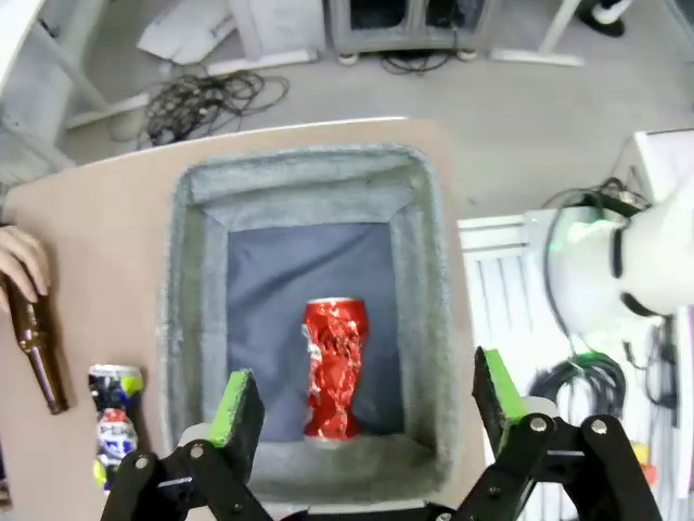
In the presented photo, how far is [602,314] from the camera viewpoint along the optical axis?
397 millimetres

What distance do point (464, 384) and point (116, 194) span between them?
42.9cm

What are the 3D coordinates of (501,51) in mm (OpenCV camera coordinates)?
(678, -945, 1459)

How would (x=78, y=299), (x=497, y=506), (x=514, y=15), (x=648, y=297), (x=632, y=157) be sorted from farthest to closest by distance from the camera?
1. (x=514, y=15)
2. (x=632, y=157)
3. (x=78, y=299)
4. (x=648, y=297)
5. (x=497, y=506)

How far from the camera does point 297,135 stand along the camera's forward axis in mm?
411

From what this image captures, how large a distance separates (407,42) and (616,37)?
1351 millimetres

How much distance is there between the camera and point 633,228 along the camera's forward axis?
328mm

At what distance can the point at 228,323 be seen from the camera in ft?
1.171

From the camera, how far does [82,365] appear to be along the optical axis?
13.88 inches

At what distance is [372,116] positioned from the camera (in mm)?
1372

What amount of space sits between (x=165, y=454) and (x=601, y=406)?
0.551 m

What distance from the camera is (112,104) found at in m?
1.357

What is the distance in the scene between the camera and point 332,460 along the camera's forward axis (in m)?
0.325

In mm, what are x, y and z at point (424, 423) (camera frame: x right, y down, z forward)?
(69, 140, 327)

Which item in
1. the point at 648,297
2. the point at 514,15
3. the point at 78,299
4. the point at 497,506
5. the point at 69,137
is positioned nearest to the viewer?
the point at 497,506

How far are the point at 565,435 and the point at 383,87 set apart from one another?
1.500 meters

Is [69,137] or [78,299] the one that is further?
[69,137]

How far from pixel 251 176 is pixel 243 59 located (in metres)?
1.340

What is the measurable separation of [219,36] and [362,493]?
1.653 m

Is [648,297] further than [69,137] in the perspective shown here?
No

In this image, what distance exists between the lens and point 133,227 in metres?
0.387

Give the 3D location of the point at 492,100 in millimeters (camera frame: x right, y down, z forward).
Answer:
(582, -664, 1405)

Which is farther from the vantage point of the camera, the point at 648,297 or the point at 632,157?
the point at 632,157
